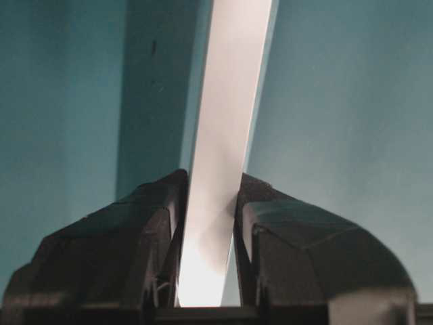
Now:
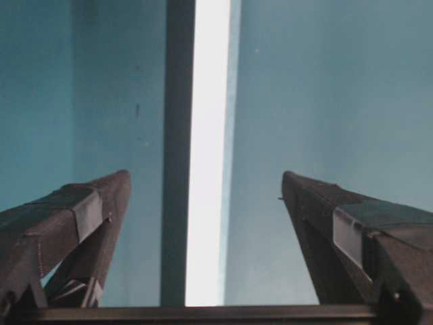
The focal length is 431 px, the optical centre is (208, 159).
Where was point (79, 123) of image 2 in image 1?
[83, 55]
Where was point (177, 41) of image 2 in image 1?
out of view
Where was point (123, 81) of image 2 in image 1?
[140, 10]
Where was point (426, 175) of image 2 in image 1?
out of view
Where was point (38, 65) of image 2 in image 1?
out of view
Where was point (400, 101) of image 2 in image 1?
out of view
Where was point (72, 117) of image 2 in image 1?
[75, 46]
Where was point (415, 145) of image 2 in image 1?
out of view
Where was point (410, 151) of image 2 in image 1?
out of view
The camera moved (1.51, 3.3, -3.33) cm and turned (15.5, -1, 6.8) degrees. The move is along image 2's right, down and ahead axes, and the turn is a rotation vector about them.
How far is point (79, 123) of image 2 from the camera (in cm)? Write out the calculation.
Same point in image 1: (83, 55)
Lens distortion: small
With the camera's turn undone = (83, 55) rotated by (-15.5, 1, -6.8) degrees = (90, 188)
Parallax in y = 188 - 123 = 65 px
Pixels from centre = 188 - 159 = 29 px
Depth = (focal length · move down - pixels from centre · move ahead) / parallax = (431 · 3.3 - 29 · (-3.33)) / 65 = (1422.3 - (-96.57)) / 65 = 1518.87 / 65 = 23.4 cm
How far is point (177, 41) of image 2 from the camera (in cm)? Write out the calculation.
Same point in image 1: out of view, so can't triangulate
Estimated depth ≈ 23.0 cm
